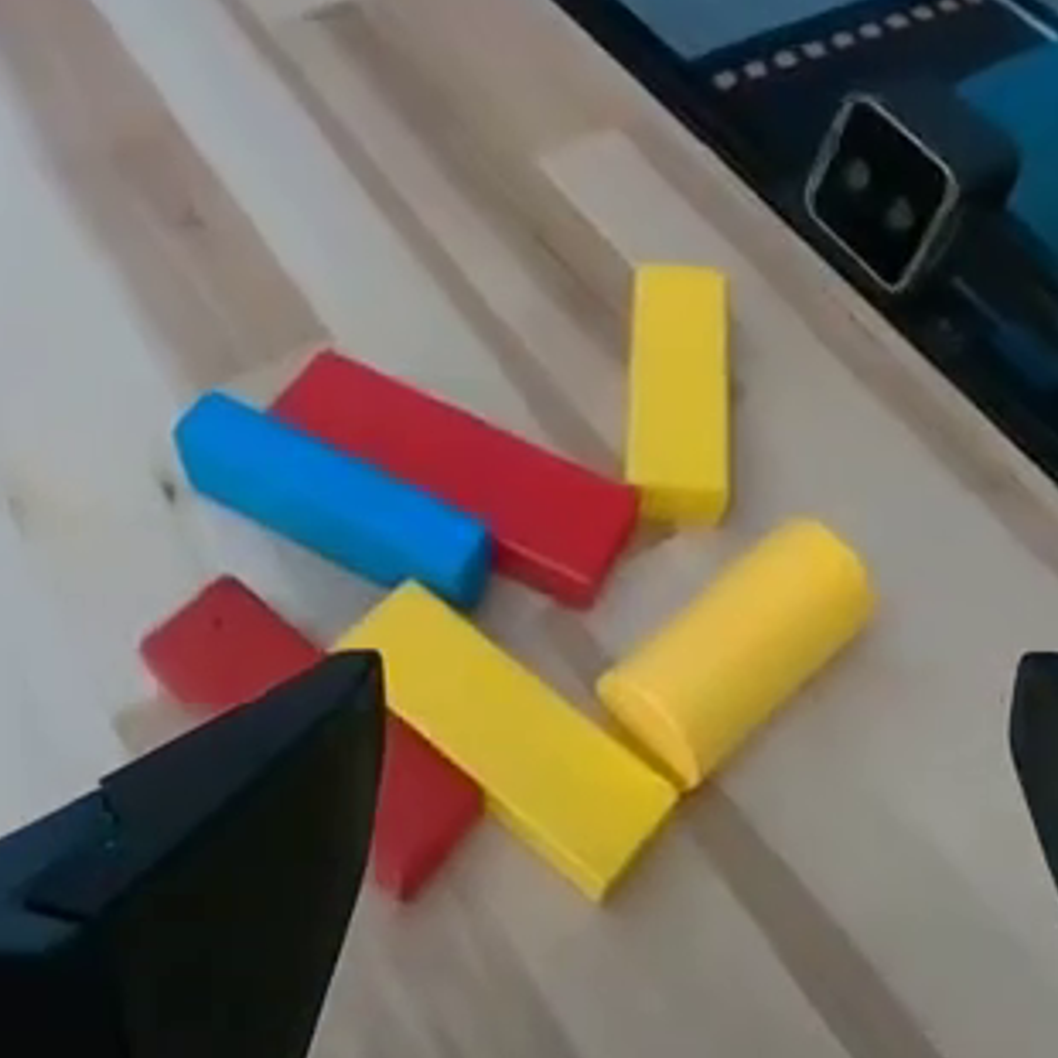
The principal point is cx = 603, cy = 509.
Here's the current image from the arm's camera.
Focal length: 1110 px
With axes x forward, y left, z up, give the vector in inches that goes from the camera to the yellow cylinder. (8.8, -0.9, -1.3)
